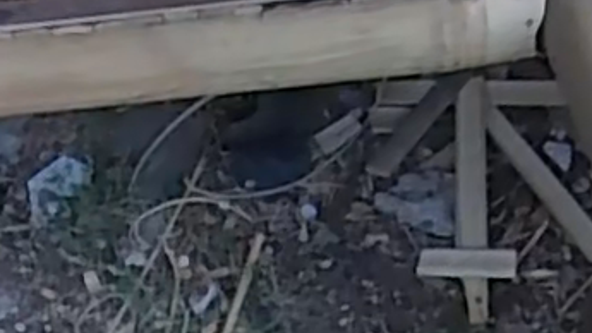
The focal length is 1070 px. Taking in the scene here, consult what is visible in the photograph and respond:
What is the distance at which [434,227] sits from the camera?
0.880m

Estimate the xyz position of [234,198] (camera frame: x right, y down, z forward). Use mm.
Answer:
(-52, 27, 899)

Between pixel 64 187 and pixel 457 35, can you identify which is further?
pixel 64 187

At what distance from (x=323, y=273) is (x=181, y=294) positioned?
11.7 centimetres

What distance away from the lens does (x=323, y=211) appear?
2.968ft

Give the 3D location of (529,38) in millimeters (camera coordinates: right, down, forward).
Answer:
(157, -86, 729)

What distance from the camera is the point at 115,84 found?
2.335 feet

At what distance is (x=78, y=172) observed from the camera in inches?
36.35

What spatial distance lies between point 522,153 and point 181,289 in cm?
31.8

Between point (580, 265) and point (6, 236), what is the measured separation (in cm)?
47.5

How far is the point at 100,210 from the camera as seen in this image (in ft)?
2.936

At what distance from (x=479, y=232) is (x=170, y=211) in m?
0.253

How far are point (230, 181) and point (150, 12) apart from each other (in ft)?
0.737

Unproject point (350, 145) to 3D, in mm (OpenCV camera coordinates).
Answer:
(48, -19, 939)

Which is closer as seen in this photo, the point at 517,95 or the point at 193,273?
the point at 193,273

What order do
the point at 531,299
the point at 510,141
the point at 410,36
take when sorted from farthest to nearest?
the point at 510,141
the point at 531,299
the point at 410,36

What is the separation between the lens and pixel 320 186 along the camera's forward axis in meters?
0.918

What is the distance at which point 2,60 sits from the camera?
70.5cm

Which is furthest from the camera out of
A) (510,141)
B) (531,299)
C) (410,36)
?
(510,141)

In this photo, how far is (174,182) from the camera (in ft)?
2.945

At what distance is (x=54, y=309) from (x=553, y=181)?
42.8cm

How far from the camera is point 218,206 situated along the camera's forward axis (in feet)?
2.927

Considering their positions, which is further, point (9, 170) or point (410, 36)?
point (9, 170)
